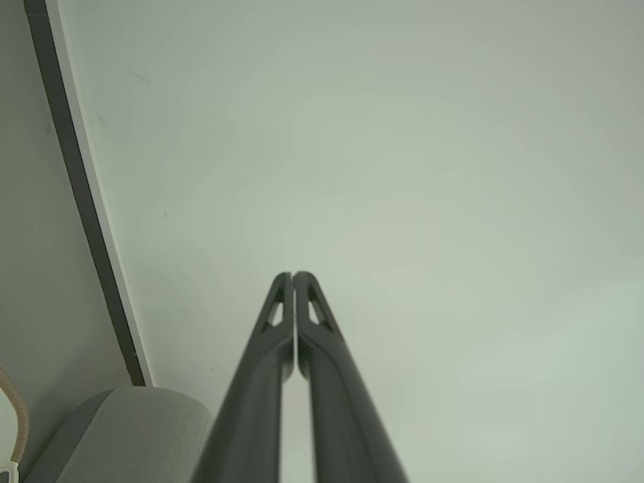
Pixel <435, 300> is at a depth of 838 mm.
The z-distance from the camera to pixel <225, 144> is 650 mm.
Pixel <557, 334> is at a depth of 890 mm.
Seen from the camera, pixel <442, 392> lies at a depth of 980 mm.
